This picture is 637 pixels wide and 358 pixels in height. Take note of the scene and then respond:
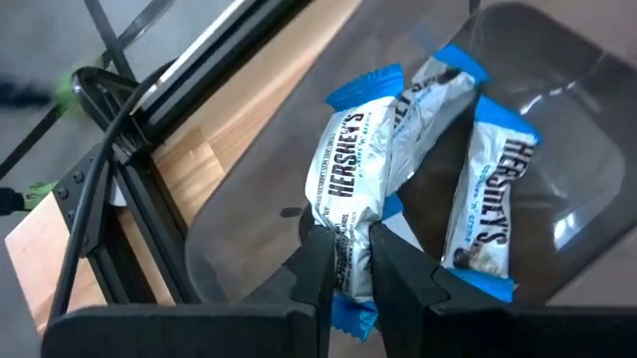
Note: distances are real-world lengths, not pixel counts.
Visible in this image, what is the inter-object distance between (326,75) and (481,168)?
0.104 m

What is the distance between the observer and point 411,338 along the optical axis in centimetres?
6.6

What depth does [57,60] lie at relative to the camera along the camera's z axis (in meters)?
1.536

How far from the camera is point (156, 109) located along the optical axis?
0.716ft

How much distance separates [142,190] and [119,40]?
1.527 meters

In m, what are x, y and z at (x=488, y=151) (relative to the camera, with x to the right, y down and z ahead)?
(0.075, -0.014, 0.144)

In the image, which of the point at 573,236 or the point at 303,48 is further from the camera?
the point at 303,48

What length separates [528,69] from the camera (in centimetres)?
15.9

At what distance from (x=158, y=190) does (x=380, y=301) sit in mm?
194

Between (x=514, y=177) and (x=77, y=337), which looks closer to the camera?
(x=77, y=337)

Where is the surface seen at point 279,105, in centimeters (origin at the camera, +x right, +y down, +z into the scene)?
(-2.7, -4.9, 20.6)

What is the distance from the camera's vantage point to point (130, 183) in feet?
0.726

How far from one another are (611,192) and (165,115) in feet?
0.832

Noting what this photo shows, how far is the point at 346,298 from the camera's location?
0.324 ft

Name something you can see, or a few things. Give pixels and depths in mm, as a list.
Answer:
- blue-and-white bar [350,184]: 104 mm

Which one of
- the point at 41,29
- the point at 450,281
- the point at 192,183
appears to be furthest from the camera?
the point at 41,29

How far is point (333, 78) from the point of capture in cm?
19.4

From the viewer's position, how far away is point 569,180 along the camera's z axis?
5.98 inches
